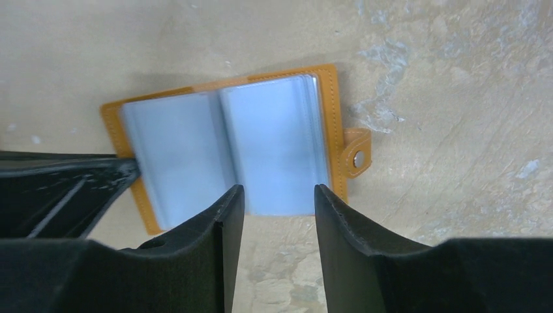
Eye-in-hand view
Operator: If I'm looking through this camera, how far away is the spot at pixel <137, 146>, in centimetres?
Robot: 18.7 centimetres
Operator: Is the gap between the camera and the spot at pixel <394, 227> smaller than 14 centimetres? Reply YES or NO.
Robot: NO
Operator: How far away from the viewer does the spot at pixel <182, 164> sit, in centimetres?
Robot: 19.5 centimetres
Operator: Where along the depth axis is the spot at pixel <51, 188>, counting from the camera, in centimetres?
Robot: 14.9 centimetres
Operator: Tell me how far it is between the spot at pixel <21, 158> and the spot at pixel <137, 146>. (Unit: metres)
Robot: 0.058 metres
